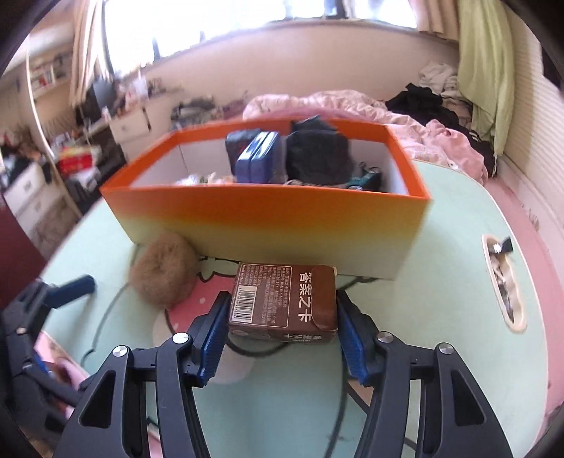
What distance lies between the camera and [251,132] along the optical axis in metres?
0.19

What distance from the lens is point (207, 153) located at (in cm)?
24.9

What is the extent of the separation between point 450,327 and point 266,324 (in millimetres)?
133

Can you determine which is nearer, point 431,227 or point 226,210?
point 226,210

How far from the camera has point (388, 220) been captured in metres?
0.11

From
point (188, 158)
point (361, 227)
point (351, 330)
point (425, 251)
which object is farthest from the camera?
point (188, 158)

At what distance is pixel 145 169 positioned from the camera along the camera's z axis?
8.10 inches

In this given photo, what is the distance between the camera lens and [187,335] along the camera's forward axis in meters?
0.07

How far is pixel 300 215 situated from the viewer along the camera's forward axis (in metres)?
0.12

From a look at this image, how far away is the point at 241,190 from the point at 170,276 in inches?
3.07

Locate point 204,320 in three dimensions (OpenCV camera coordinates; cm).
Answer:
(-3.4, 3.4, 8.9)

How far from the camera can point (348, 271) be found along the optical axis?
151 mm

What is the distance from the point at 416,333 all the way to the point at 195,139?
0.30 metres

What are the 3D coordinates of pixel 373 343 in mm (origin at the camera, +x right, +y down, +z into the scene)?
(36, 38, 72)

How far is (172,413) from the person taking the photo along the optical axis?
0.04m

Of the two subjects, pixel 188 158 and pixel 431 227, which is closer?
pixel 431 227

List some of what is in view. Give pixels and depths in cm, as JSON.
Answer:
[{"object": "brown rectangular paper carton", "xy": [282, 302], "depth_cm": 10.5}]

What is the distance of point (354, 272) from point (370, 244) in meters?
0.03
